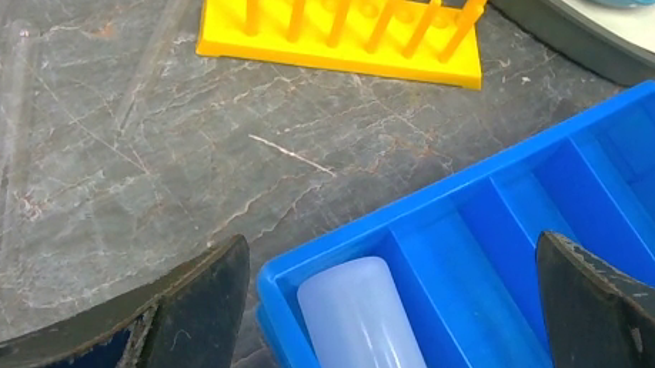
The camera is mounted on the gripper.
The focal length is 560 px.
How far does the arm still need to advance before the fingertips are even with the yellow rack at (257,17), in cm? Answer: ~27.7 cm.
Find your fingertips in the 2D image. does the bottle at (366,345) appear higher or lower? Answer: Lower.
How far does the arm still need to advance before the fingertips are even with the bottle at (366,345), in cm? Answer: ~4.6 cm.
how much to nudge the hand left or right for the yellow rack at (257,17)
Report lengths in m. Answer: Left by 0.103 m.
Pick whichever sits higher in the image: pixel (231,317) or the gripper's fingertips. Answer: The gripper's fingertips.
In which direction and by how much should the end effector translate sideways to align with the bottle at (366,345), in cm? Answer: Left by 1.6 cm.
